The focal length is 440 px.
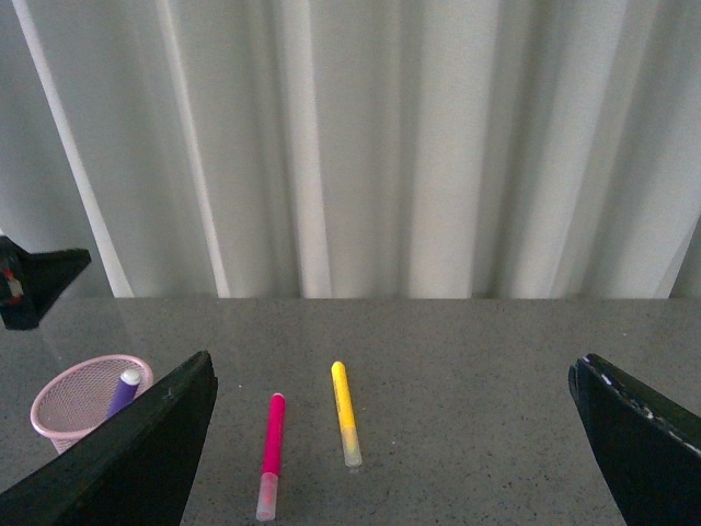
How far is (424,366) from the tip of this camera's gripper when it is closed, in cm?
43.6

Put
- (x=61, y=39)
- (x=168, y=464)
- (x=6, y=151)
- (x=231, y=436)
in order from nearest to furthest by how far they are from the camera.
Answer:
1. (x=168, y=464)
2. (x=231, y=436)
3. (x=61, y=39)
4. (x=6, y=151)

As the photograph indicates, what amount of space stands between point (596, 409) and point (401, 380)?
1.382ft

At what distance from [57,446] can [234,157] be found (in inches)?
14.56

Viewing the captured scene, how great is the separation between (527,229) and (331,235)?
0.892 feet

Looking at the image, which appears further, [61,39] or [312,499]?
[61,39]

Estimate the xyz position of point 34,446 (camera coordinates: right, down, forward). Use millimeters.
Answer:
(-318, 179, 433)

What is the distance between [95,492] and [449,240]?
57.1 centimetres

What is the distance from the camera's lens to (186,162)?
0.572m

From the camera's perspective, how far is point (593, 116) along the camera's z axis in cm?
49.9

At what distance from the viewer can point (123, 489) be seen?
6.7 centimetres

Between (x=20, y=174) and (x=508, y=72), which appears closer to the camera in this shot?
(x=508, y=72)

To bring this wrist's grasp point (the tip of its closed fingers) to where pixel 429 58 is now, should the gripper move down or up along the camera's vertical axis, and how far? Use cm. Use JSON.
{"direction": "up", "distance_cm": 26.2}

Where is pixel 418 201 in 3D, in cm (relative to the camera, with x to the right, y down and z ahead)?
(9.1, -9.1, 58.8)

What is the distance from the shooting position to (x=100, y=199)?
1.881 ft

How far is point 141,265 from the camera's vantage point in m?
0.652

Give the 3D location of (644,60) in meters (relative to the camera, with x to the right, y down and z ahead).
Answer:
(0.345, -0.244, 0.509)

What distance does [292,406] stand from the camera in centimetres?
46.9

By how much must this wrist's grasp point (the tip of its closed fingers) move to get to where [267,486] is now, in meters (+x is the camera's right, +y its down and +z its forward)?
(-0.080, 0.166, 0.275)

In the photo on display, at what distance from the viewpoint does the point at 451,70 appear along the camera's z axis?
0.489 meters

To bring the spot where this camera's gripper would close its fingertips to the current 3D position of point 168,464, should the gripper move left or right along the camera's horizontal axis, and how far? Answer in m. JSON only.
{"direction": "left", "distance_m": 0.042}

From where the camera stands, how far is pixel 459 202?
56.7 centimetres

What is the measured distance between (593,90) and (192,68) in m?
0.453

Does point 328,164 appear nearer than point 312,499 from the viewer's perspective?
No

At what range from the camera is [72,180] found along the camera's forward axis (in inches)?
23.56

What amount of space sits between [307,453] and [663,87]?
587mm

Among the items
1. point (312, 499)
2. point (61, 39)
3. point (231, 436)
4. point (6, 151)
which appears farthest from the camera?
point (6, 151)
